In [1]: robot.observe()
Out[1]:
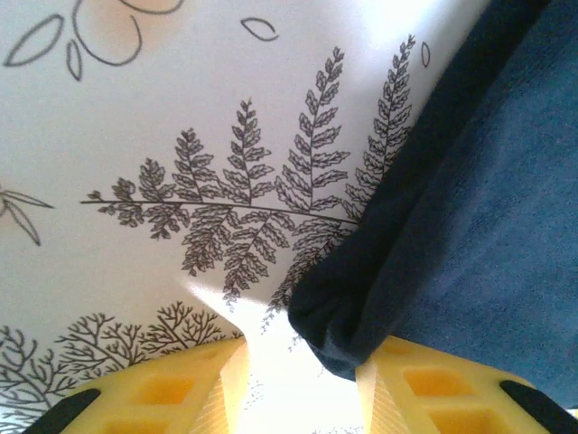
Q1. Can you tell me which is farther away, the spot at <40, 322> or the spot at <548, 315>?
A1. spot at <548, 315>

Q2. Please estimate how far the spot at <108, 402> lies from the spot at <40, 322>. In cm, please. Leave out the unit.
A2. 2.0

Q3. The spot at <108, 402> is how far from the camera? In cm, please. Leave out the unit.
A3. 6.0

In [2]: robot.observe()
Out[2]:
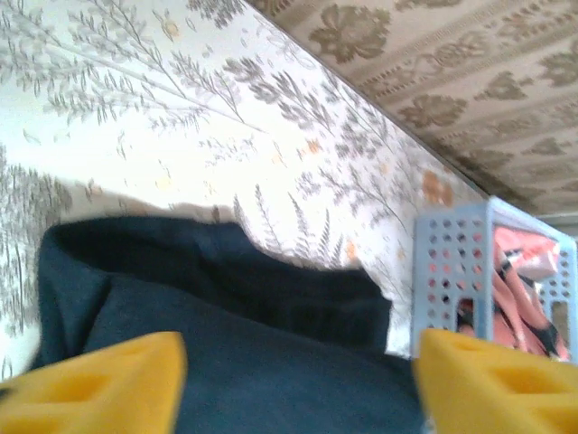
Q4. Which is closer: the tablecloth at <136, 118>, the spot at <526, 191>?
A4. tablecloth at <136, 118>

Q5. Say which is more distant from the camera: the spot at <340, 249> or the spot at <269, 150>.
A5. spot at <340, 249>

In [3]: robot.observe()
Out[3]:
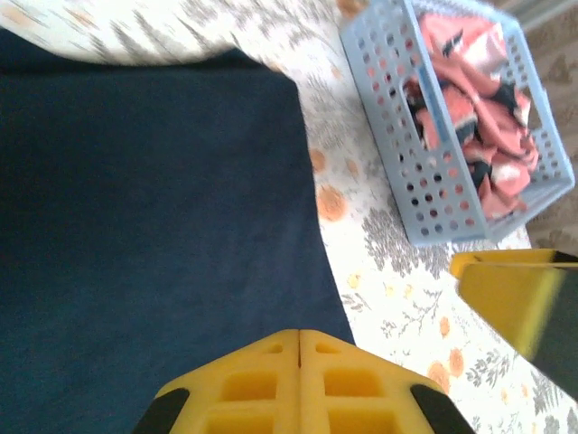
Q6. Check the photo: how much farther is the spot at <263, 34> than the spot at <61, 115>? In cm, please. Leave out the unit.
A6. 12.1

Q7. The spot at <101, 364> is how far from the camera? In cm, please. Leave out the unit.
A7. 16.3

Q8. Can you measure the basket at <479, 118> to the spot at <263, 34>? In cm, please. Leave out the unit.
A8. 21.8

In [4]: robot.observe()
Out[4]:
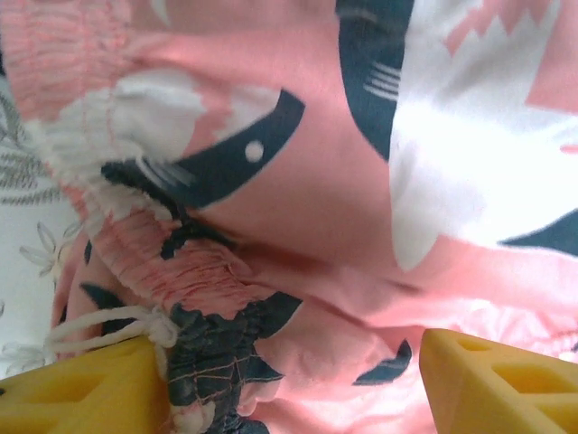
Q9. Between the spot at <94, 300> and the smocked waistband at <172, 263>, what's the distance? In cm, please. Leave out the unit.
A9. 2.3

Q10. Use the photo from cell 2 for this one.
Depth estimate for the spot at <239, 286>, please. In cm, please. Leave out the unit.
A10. 23.1

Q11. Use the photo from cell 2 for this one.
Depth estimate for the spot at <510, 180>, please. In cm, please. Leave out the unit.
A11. 51.5

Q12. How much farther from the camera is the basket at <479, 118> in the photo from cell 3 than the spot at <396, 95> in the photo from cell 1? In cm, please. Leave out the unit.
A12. 26.1

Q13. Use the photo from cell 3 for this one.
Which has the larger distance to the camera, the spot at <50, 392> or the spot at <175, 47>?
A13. spot at <175, 47>

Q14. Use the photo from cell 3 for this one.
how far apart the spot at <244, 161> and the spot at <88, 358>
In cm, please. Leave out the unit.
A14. 14.2

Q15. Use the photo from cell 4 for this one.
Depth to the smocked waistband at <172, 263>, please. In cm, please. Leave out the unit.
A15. 9.1

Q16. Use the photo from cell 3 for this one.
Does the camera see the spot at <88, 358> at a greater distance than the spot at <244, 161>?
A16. No.

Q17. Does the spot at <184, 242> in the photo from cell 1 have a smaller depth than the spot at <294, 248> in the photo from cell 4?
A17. Yes.

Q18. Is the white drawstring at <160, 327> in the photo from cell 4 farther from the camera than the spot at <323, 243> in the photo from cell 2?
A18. No.

